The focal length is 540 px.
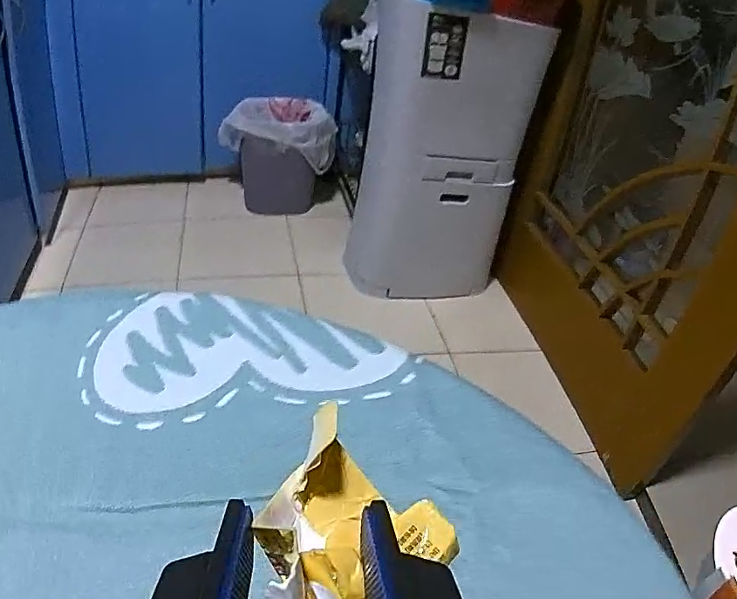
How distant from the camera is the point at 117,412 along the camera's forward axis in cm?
20.8

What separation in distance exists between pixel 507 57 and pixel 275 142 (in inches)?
26.67

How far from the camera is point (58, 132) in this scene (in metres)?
1.420

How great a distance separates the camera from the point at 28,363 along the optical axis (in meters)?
0.219

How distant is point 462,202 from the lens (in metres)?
1.195

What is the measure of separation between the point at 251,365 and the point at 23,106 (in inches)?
50.50

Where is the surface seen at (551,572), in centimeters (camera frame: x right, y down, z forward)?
(7.5, 10.2, 18.1)

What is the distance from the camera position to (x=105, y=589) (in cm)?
14.6

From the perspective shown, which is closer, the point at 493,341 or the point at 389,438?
the point at 389,438

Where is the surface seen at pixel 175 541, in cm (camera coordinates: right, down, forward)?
(-6.8, 8.5, 16.7)

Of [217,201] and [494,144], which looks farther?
[217,201]

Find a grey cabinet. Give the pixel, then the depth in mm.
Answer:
[449, 147], 1099 mm

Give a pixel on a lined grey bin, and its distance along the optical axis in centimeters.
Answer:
(279, 152), 142.2 centimeters

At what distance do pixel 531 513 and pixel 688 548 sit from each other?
0.906m

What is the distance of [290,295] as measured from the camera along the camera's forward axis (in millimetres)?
1264

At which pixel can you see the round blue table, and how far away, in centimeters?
[100, 444], 19.3 centimeters

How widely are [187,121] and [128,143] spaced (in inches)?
7.86

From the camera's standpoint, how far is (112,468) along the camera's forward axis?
18.6 centimetres

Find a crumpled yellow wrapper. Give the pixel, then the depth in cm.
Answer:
(323, 531), 12.2 cm

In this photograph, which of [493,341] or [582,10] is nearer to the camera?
[582,10]

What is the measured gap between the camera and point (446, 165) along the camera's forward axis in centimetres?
112.5
